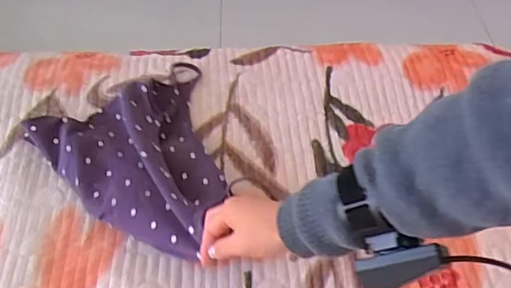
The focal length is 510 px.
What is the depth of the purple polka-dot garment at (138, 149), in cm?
64.1
